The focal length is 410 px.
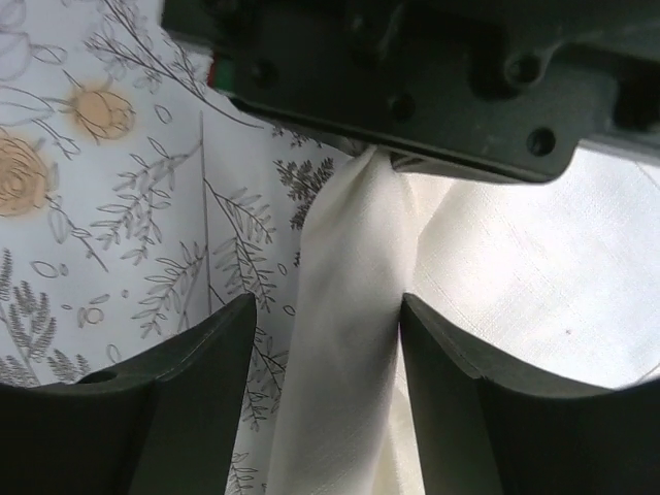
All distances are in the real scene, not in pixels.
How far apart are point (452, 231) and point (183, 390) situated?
126 millimetres

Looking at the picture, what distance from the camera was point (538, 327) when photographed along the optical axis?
0.182m

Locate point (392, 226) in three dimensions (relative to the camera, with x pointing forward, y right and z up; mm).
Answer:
(138, 21, 9)

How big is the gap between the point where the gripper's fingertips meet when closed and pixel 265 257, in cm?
3.1

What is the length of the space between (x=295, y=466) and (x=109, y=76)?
0.503 feet

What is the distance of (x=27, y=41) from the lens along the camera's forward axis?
0.135 m

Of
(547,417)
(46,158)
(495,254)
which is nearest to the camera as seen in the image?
(547,417)

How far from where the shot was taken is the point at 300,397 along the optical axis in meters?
0.143

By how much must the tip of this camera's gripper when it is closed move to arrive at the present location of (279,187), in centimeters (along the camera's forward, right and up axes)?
(0.6, -1.8, 4.4)

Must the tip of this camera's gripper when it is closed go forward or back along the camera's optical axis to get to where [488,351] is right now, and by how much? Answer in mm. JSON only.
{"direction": "back", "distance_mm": 57}

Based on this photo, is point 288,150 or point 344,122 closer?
point 344,122

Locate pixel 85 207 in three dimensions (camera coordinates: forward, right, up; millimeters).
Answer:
(145, -88, 16)

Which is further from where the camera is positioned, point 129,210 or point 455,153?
point 129,210

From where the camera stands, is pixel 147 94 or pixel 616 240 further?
pixel 616 240

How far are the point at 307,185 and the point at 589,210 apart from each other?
126 millimetres

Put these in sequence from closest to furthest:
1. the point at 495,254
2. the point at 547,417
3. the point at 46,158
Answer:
the point at 547,417 → the point at 46,158 → the point at 495,254

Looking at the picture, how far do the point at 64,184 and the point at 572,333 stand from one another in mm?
220

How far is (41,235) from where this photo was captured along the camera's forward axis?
14.4cm

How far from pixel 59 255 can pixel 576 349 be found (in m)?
0.222

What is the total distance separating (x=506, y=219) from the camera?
0.172m

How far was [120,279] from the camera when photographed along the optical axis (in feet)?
0.492

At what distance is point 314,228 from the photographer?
0.142 metres

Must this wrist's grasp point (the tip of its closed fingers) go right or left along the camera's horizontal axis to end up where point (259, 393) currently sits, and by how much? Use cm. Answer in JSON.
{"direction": "left", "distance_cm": 2.8}

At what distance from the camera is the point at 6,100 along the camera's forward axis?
13.6 centimetres

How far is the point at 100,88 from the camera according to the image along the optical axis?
14.1cm

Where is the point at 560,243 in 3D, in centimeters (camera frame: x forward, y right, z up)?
(17.8, 10.2, 0.4)

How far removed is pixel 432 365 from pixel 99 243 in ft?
0.405
